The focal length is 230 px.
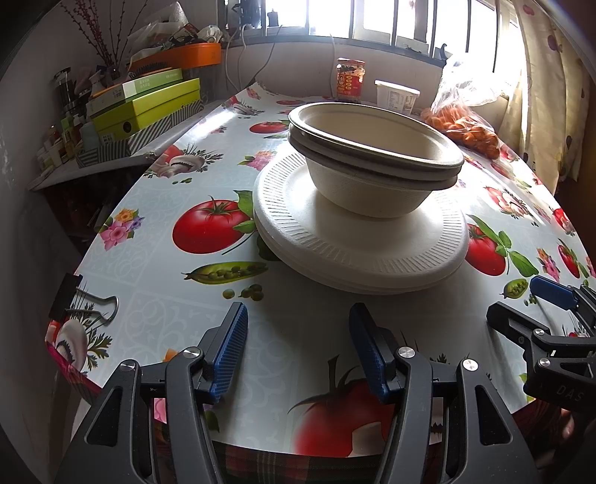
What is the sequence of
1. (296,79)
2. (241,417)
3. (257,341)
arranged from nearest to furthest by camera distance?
1. (241,417)
2. (257,341)
3. (296,79)

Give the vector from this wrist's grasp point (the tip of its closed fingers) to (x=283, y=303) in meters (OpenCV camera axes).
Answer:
(-0.008, -0.003, 0.004)

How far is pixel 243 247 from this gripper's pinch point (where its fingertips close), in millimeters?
64

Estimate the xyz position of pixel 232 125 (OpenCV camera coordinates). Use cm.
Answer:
(-11.8, -23.0, 36.8)

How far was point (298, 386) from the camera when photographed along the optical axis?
0.100m

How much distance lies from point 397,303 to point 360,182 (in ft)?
0.253

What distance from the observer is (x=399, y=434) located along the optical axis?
42 mm

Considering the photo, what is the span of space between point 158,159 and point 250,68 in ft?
1.854

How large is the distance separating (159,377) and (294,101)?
2.139ft

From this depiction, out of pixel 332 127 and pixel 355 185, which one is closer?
pixel 355 185

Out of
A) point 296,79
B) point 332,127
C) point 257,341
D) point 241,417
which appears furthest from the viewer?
point 296,79

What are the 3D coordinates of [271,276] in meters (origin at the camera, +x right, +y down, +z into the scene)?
(-0.016, 0.017, 0.147)

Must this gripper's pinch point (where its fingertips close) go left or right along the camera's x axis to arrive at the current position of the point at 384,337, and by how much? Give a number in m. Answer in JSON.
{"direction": "right", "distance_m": 0.037}

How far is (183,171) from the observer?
0.251 meters

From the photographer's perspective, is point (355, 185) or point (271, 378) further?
point (355, 185)

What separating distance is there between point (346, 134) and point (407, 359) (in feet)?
0.612

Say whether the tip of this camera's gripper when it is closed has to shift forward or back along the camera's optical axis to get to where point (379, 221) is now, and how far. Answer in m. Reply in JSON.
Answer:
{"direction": "forward", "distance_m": 0.030}

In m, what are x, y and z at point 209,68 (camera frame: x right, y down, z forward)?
(-0.273, -0.572, 0.514)

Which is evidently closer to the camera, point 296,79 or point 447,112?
point 447,112

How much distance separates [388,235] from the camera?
5.99 inches

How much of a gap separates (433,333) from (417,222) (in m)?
0.088

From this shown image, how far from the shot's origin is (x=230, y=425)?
0.270 feet

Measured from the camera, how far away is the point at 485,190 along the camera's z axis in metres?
0.245

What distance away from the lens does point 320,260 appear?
0.121 m

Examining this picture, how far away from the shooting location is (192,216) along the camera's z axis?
189 millimetres

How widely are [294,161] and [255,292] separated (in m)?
0.127

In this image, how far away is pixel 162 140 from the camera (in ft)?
1.195
